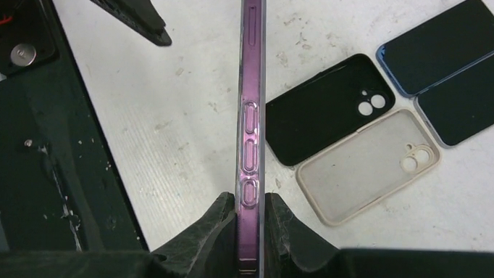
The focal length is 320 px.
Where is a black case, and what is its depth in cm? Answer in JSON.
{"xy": [327, 108], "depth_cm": 35.8}
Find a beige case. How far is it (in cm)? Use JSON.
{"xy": [366, 166], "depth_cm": 34.7}
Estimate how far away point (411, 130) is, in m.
0.354
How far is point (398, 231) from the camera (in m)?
0.338
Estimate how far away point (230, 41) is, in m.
0.378
